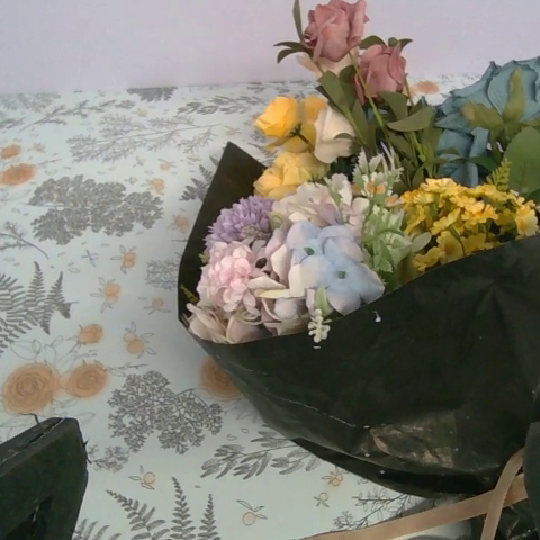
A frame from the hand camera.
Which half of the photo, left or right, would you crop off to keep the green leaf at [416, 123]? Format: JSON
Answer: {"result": "left"}
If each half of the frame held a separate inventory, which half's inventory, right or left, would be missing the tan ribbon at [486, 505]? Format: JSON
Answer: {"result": "left"}
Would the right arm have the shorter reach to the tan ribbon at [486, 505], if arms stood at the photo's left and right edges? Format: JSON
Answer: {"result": "yes"}
